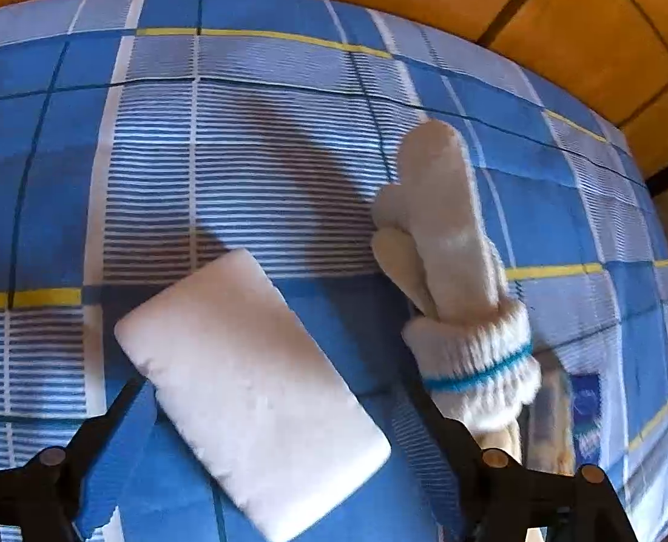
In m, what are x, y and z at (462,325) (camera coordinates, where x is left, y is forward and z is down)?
(-0.047, 0.130, 0.019)

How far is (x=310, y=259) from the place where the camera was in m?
0.156

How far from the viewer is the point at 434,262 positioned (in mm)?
136

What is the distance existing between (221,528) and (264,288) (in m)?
0.092

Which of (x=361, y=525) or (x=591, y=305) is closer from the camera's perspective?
(x=361, y=525)

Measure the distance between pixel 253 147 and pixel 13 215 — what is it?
0.113 m

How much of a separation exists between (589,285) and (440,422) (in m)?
0.224

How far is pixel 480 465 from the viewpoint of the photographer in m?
0.074

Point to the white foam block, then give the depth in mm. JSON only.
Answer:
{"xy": [250, 420], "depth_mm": 112}

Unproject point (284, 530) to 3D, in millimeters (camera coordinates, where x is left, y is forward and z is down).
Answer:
(13, 105, 89)

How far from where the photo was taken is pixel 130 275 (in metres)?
0.126

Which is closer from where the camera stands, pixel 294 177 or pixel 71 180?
pixel 71 180

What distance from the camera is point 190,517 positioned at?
10.6cm

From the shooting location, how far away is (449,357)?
0.131 m

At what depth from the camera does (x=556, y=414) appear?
0.160 metres

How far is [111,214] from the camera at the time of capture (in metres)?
0.129

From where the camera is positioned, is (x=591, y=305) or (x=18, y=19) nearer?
(x=18, y=19)

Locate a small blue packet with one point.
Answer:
(585, 413)

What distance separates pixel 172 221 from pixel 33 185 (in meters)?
0.068
